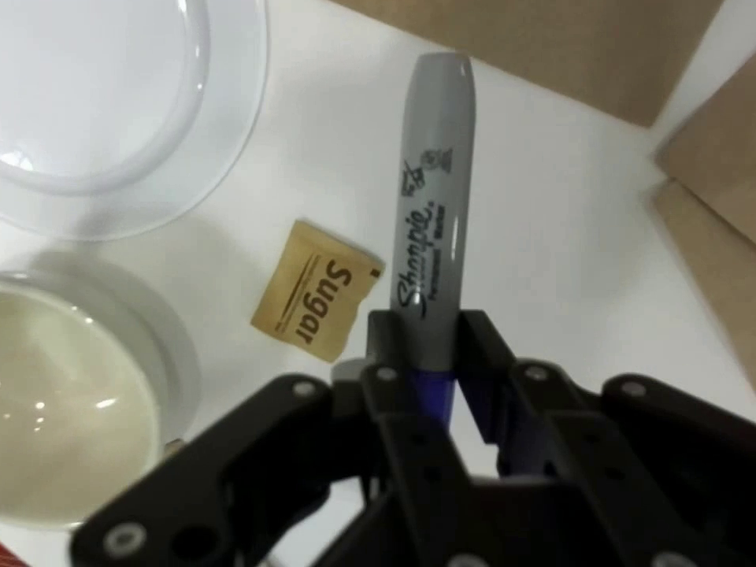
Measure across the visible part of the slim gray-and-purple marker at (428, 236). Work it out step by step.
Real span ≈ 1.9 cm
Endpoints: (395, 234), (464, 239)
Span in pixels = sqrt((464 - 395)^2 + (239 - 234)^2) = 69 px
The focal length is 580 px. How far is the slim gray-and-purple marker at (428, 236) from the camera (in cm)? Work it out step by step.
Depth = focal length * real span / span in pixels = 580 * 1.9 / 69 = 16.0 cm
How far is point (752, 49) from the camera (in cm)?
23.2
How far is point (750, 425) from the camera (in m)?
0.108
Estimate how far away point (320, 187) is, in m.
0.267
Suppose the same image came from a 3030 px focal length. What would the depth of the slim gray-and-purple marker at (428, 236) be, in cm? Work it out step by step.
Depth = focal length * real span / span in pixels = 3030 * 1.9 / 69 = 83.4 cm
